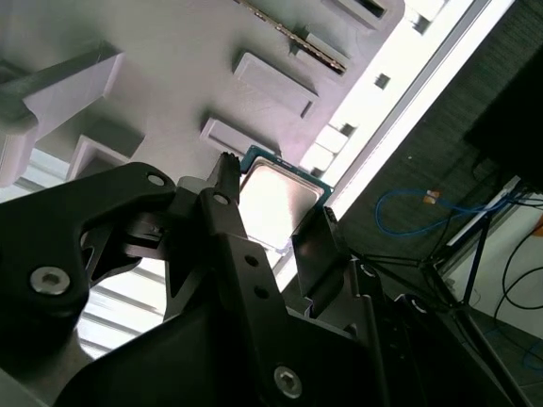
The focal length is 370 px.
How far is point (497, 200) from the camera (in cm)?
98.3
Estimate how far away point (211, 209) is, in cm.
10.4
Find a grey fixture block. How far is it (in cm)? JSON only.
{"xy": [252, 71], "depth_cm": 23.6}
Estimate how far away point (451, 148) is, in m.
1.160
